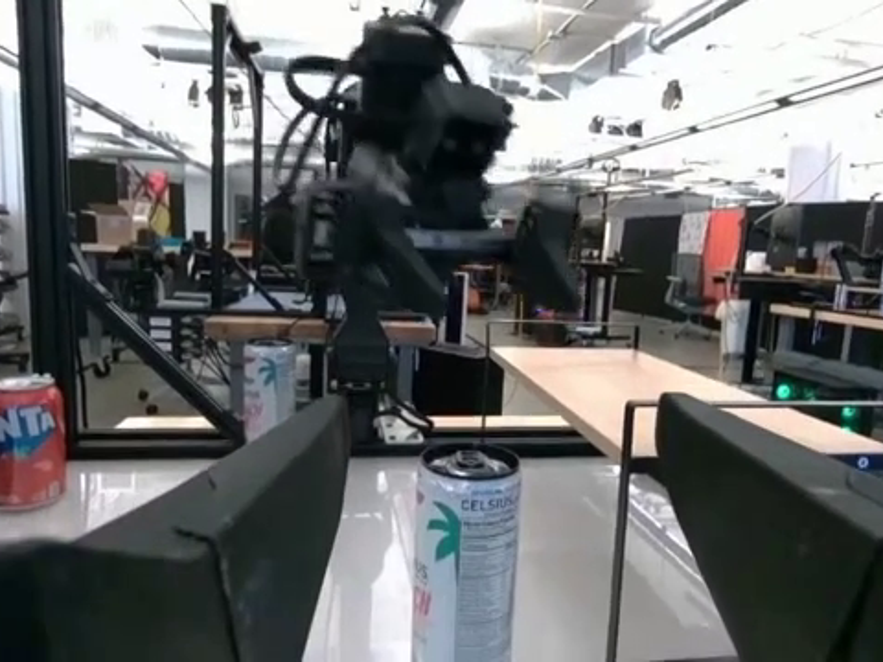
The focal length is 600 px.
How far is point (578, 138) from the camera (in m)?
5.019
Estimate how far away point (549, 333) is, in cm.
480.9
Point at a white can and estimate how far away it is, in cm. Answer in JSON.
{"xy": [466, 550], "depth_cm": 29.8}
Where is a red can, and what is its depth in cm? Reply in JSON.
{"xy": [24, 442], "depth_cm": 55.2}
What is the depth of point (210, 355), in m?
2.067
